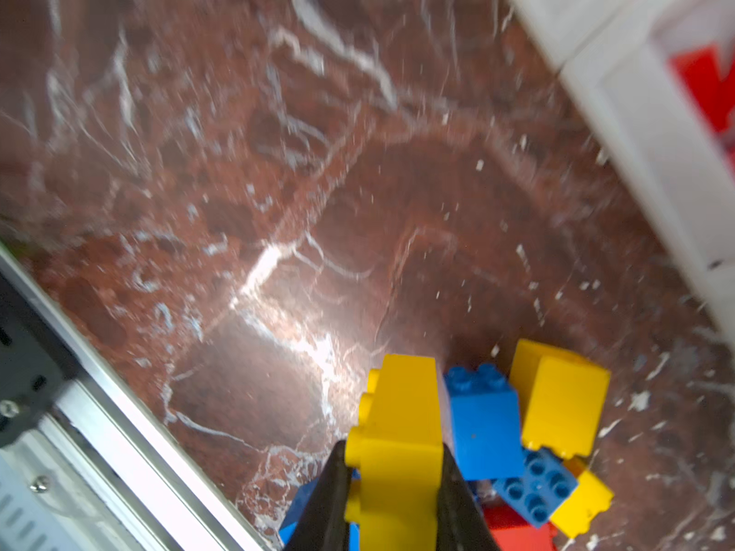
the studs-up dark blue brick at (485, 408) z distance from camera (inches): 5.8
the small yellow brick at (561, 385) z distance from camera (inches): 5.7
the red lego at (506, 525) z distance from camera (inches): 6.6
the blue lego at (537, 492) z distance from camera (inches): 6.3
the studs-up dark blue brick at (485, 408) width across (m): 0.032
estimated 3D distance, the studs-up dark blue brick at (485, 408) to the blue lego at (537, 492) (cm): 5.7
